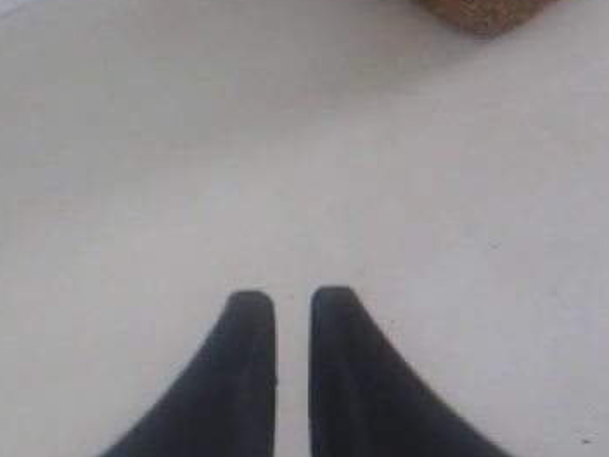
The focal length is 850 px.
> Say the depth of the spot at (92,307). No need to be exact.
About 488 mm.
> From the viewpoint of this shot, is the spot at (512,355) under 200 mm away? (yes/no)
No.
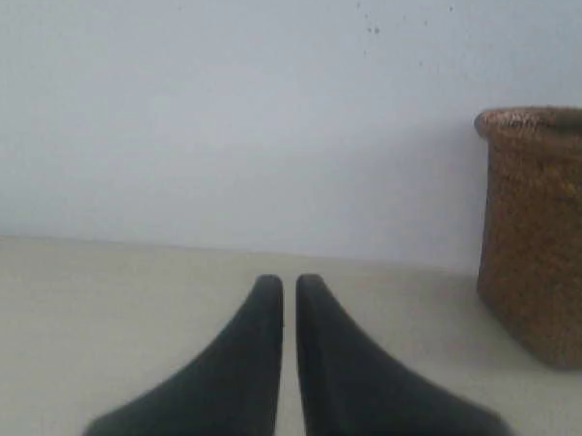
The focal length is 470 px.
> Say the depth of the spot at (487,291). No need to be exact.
About 582 mm.
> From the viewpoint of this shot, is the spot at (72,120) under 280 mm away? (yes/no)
No.
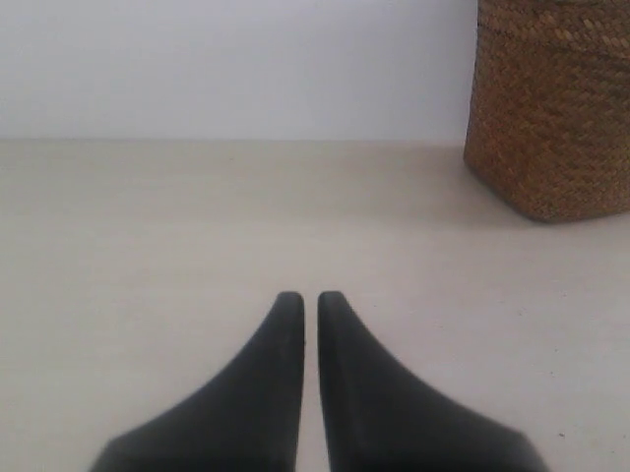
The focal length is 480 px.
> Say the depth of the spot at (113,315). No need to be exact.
About 387 mm.
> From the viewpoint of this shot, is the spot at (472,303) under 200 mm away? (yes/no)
No.
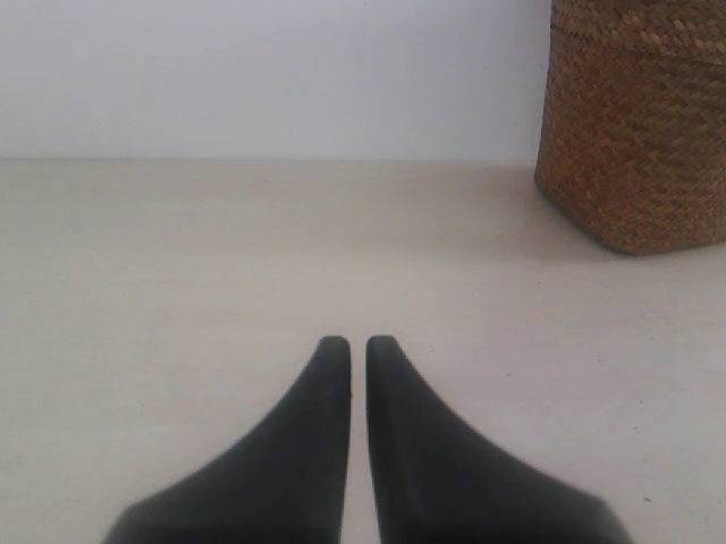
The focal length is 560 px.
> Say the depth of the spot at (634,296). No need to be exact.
About 463 mm.
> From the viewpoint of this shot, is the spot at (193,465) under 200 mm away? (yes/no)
No.
